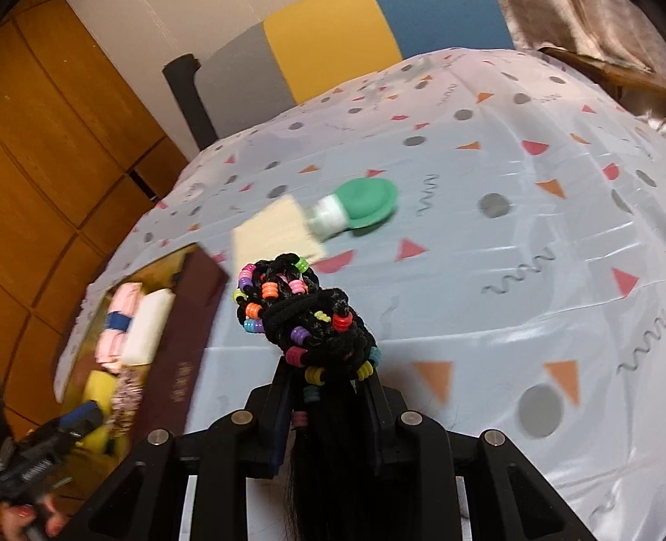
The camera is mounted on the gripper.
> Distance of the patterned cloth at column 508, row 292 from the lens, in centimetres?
16
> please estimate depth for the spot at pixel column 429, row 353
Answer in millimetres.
163
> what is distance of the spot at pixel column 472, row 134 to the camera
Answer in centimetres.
30
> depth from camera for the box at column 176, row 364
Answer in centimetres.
19
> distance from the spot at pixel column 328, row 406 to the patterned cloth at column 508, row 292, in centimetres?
15
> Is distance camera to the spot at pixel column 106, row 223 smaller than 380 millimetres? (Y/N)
N
